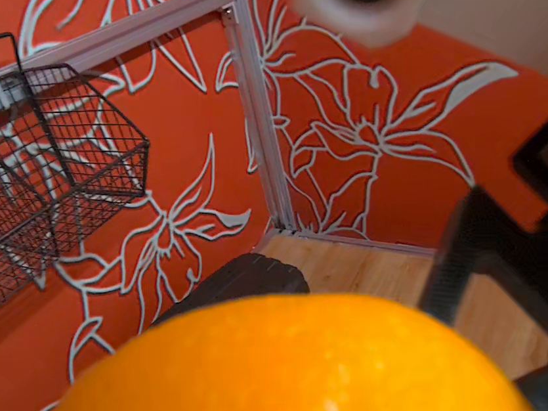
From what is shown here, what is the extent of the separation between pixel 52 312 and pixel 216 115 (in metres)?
0.390

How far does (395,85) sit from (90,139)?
1.423 ft

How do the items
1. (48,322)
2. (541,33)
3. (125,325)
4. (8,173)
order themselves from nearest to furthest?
(541,33), (8,173), (48,322), (125,325)

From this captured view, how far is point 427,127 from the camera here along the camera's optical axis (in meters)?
0.686

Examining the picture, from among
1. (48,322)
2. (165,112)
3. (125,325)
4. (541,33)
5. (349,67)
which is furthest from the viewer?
(349,67)

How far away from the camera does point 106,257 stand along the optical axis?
1.909 ft

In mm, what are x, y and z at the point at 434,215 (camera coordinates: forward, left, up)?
(747, -264, -20)

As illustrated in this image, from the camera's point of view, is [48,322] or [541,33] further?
[48,322]

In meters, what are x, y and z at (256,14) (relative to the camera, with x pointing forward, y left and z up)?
(0.746, 0.030, 0.279)

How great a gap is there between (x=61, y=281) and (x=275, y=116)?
0.458 m

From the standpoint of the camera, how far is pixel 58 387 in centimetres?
52.6

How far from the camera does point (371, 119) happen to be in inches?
28.69

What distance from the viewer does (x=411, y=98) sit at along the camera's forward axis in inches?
26.72

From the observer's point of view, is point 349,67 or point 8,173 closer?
point 8,173

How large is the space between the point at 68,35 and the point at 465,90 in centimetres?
50.9

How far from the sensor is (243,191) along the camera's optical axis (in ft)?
2.701

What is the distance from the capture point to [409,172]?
737 mm

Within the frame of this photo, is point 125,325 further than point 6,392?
Yes

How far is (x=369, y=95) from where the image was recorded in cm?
71.0

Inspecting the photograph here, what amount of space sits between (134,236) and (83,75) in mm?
203

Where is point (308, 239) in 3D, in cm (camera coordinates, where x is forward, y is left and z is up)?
(81.3, -6.2, -6.3)

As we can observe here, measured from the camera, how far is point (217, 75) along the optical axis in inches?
29.36

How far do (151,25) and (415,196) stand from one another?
0.469m
